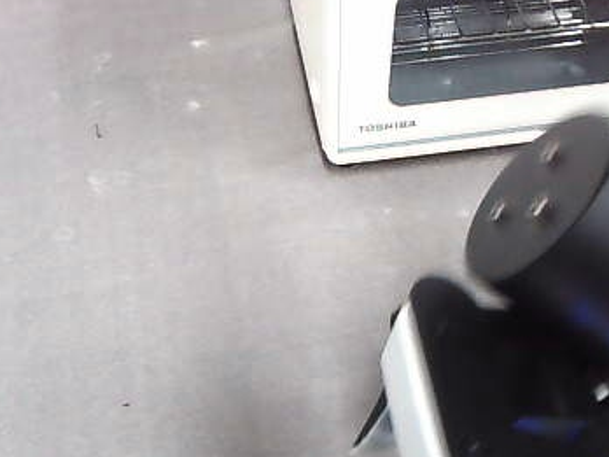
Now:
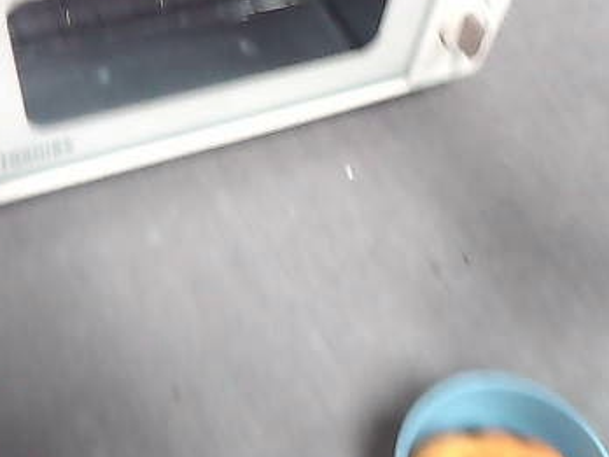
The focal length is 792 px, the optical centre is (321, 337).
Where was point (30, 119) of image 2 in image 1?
[390, 99]
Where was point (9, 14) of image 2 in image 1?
[399, 4]
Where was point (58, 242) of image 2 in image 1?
[385, 206]
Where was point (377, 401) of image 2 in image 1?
out of view
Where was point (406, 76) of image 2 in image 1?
out of view
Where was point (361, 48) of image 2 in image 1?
out of view
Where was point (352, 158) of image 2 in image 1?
out of view
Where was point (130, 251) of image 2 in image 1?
[442, 221]
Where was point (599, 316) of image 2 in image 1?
out of view
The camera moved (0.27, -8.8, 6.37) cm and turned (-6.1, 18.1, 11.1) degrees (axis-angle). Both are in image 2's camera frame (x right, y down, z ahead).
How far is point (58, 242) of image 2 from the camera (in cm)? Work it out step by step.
Match in image 1: (385, 206)
Lens distortion: small
Corrected for the turn = (385, 206) rotated by (6.1, -18.1, -11.1) degrees = (94, 127)
Parallax in y = 127 - 242 = -115 px
Pixels from centre = 127 - 337 = -210 px
Depth = (focal length * move down - pixels from centre * move ahead) / parallax = (792 * (-8.8) - (-210) * 6.37) / (-115) = (-6969.6 - (-1337.7)) / (-115) = -5631.9 / (-115) = 49.0 cm
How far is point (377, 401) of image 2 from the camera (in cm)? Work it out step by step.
Match in image 1: out of view, so can't triangulate
Estimated depth ≈ 47.6 cm
